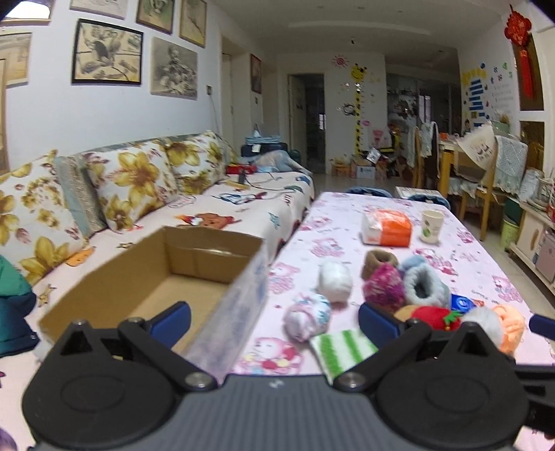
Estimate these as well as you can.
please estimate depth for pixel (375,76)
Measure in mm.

about 3065 mm

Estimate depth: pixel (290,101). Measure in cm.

about 368.0 cm

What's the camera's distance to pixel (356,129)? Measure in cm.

about 352.0 cm

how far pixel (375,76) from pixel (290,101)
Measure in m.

about 1.401 m

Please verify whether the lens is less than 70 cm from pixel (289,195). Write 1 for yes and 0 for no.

0

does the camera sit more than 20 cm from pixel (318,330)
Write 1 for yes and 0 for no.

1

